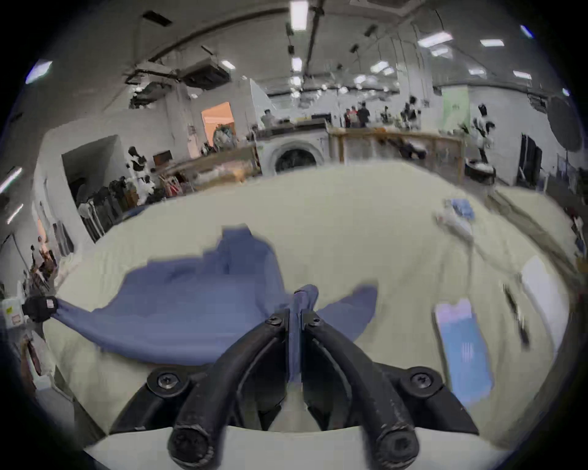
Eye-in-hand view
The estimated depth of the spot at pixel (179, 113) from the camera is 404 centimeters.
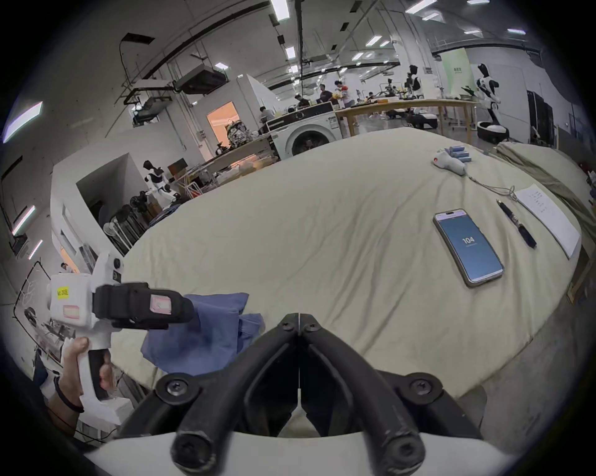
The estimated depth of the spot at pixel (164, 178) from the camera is 319 centimeters.
